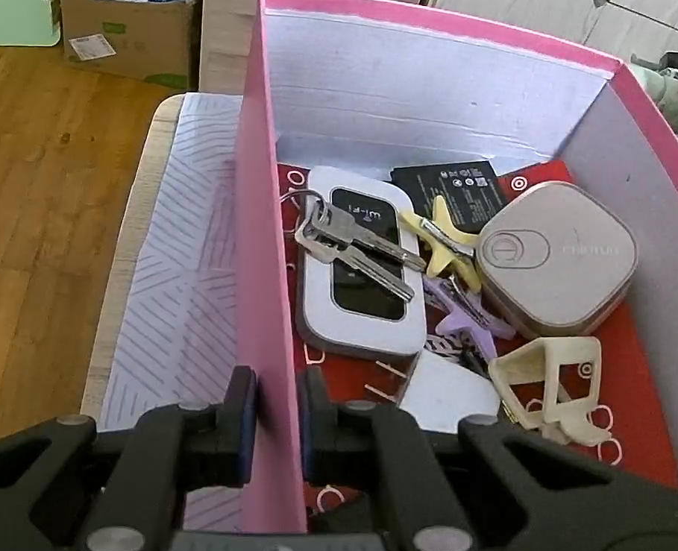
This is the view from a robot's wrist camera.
Q: Compared with point (269, 188), is point (554, 99) farther from the camera?
A: Yes.
Q: Point (321, 447) further away than point (257, 266)?
A: No.
Q: What is the Euclidean distance between point (269, 188) and point (257, 266)? (in cm) Digits only.
A: 2.6
Q: Which is the far one, point (509, 285) or point (599, 191)?
A: point (599, 191)
Q: Give the 3D distance separating point (63, 478) and point (599, 191). (in cm) Digits only.
A: 30.8
Q: Can you tell how far point (63, 478) is from the camera? (in cm) Digits only.
A: 7.1
Q: how far between point (321, 447) and point (509, 285)
(in cm) Digits only.
A: 18.3
